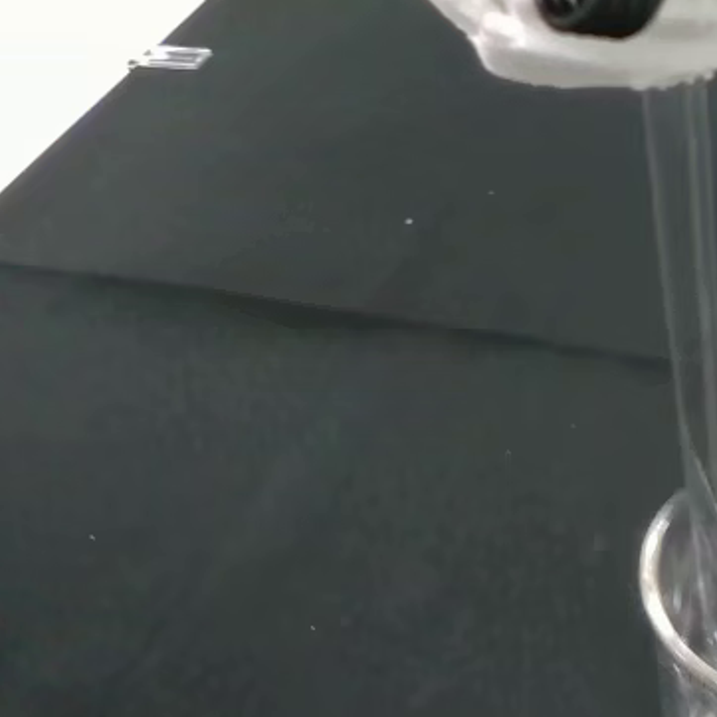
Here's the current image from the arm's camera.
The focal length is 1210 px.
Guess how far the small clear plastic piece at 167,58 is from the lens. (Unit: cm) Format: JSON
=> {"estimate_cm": 68.5}
